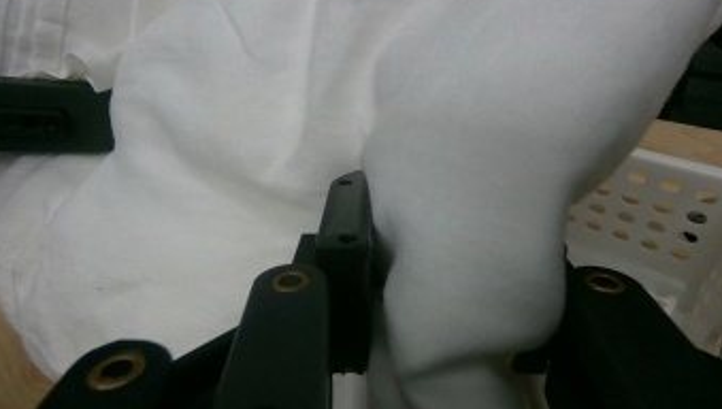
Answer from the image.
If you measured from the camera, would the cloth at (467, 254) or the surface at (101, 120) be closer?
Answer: cloth at (467, 254)
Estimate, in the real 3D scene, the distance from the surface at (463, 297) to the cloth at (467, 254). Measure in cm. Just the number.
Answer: 0.7
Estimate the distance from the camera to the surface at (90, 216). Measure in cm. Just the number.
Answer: 13.9
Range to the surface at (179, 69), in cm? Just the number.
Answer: 14.1
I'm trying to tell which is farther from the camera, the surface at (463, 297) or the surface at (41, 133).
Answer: surface at (41, 133)
